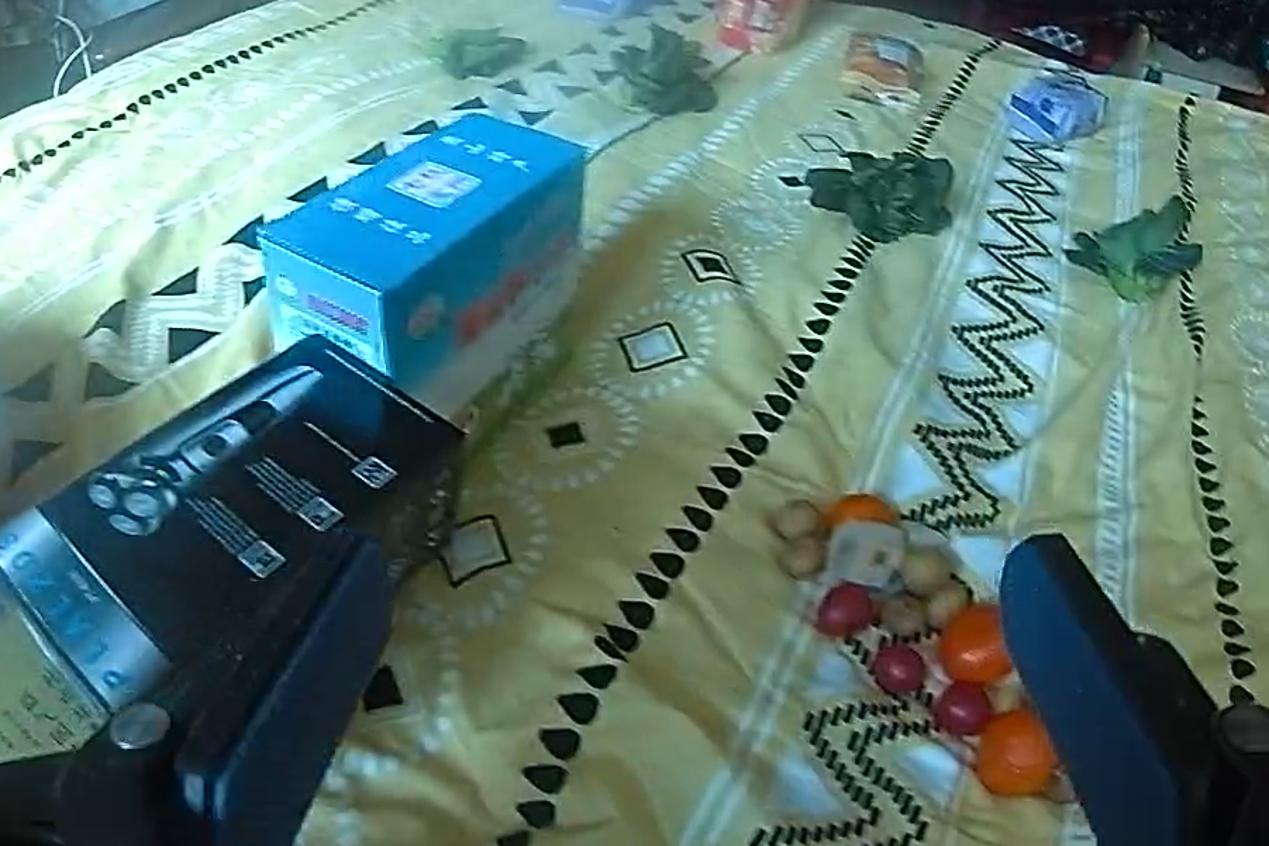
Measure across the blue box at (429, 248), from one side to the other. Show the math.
Actual span: about 12.4 cm
Edge pixels: (381, 161), (499, 374)
Span in pixels = sqrt((499 - 381)^2 + (374 - 161)^2) = 244 px
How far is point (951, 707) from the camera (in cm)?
35.5
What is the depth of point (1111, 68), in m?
1.256
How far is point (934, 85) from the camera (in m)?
1.011
